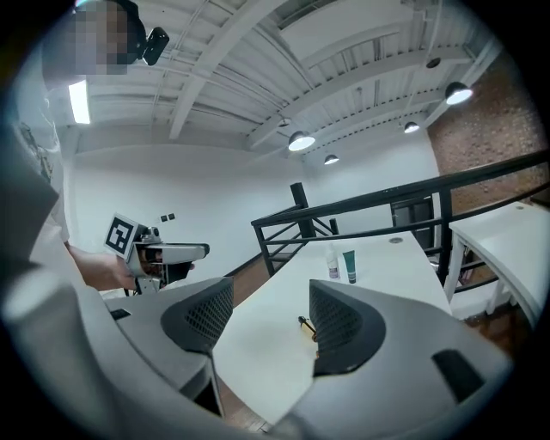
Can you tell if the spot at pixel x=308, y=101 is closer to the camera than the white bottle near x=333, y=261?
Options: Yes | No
No
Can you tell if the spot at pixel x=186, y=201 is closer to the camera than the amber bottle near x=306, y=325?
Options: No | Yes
No
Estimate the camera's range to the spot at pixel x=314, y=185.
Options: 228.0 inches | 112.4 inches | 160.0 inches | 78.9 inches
228.0 inches
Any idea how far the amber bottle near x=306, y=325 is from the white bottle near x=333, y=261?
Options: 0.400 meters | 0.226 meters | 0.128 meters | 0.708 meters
0.226 meters
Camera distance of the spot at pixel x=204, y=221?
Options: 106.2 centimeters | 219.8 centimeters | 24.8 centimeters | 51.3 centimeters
219.8 centimeters
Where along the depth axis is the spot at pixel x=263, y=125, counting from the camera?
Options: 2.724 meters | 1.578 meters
2.724 meters
